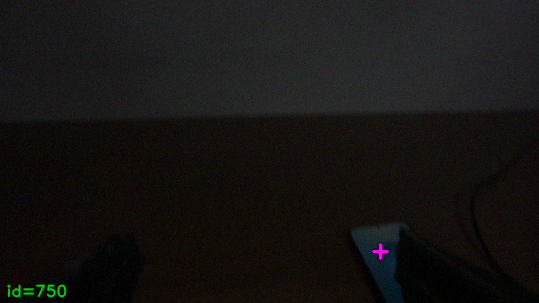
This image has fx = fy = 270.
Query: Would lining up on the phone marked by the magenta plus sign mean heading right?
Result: Yep.
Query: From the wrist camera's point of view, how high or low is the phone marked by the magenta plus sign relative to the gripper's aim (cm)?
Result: Jog 15 cm down.
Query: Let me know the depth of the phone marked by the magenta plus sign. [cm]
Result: Approximately 29 cm.
